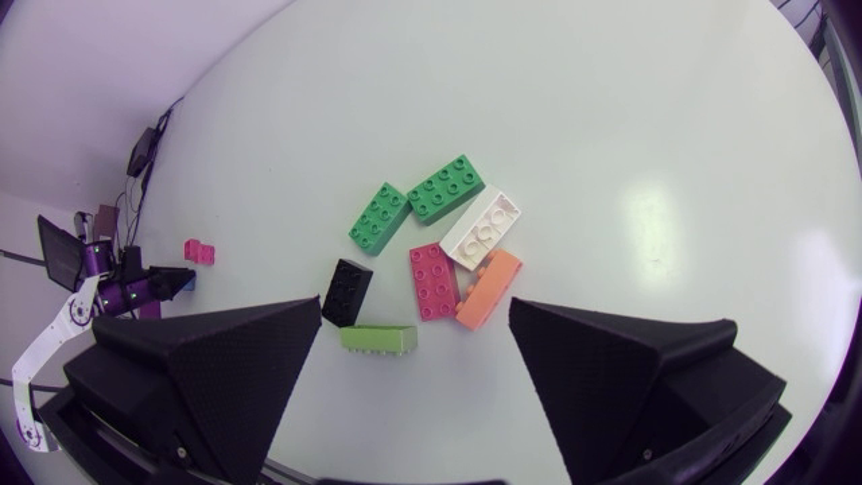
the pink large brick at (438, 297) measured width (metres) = 0.033
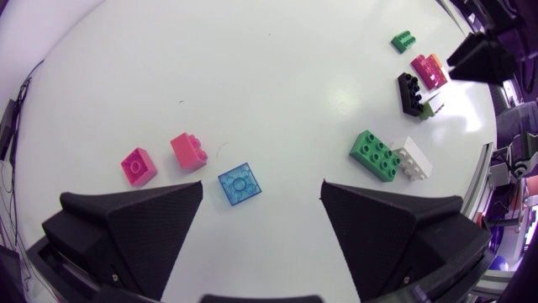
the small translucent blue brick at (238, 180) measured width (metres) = 0.031
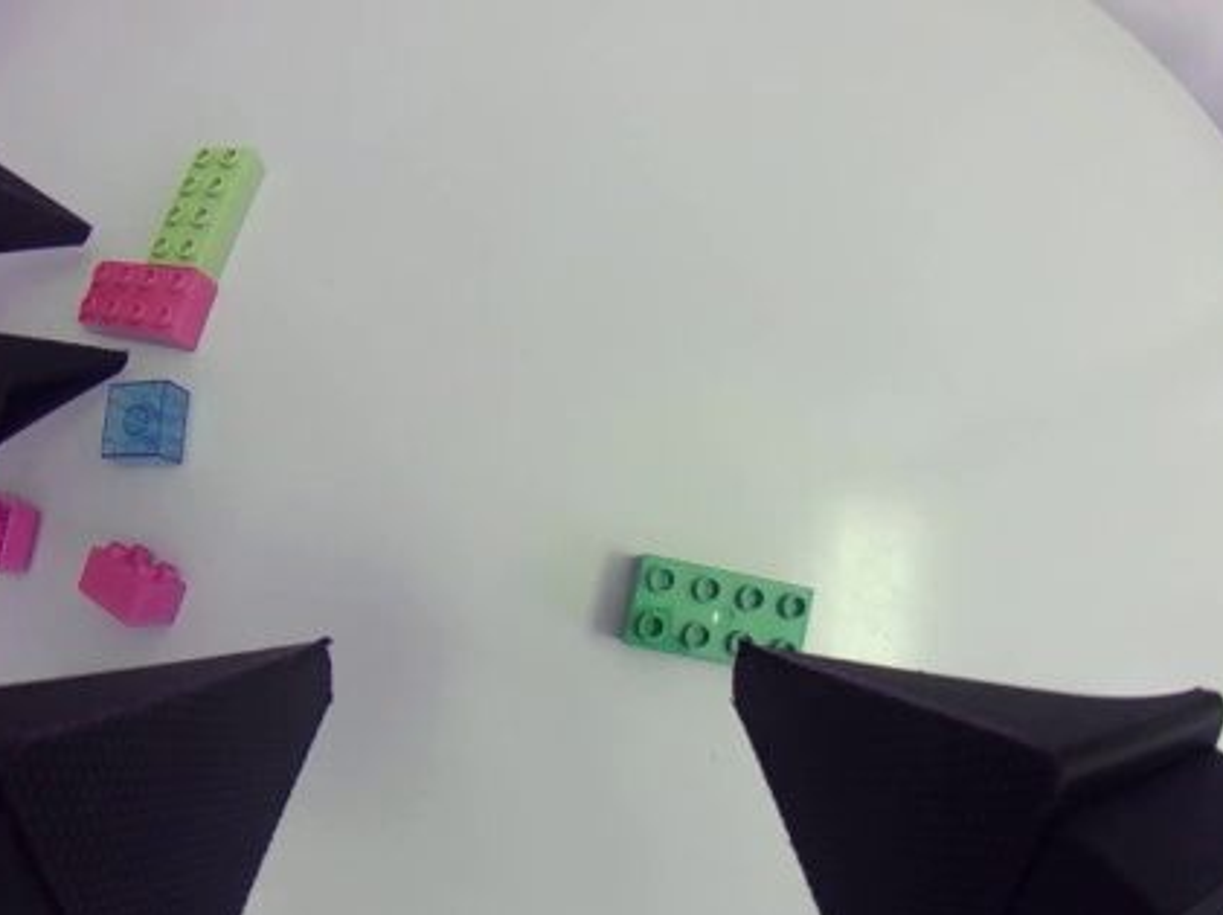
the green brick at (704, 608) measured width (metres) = 0.029
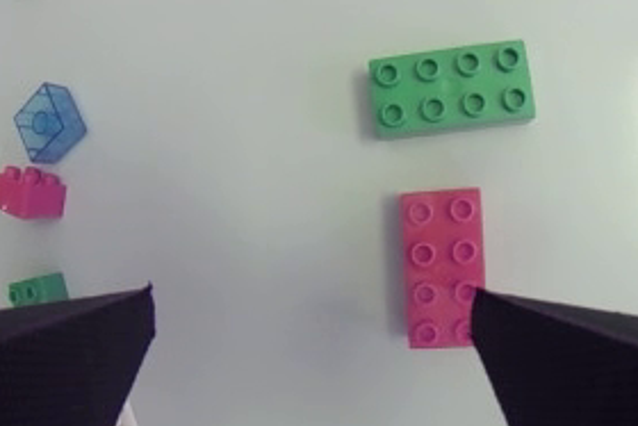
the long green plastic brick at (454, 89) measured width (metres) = 0.030
